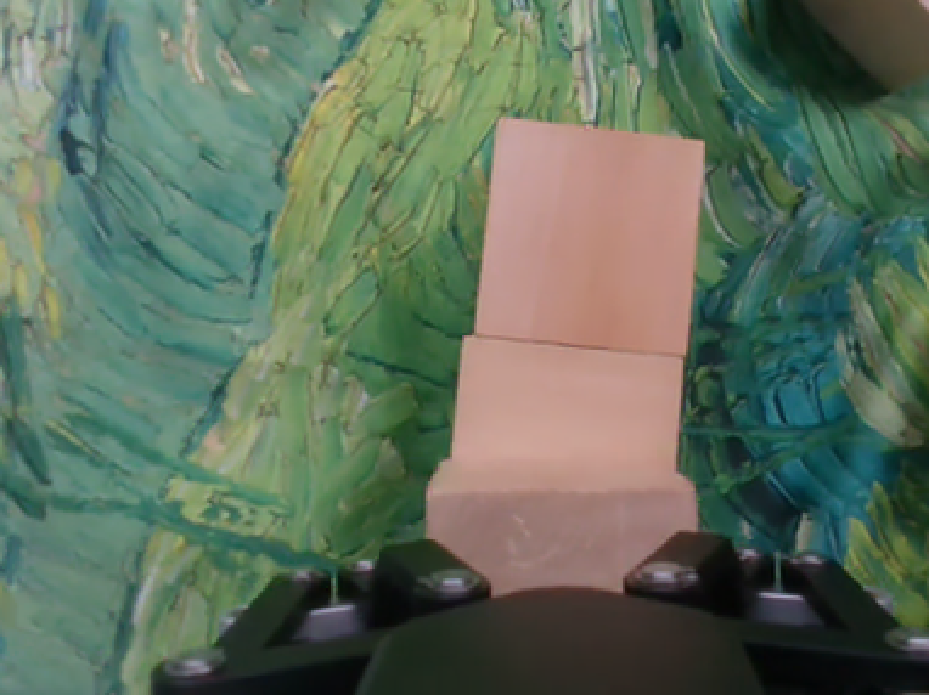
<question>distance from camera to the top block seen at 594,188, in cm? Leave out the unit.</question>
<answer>30.0</answer>
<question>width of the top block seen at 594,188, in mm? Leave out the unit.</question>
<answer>57</answer>
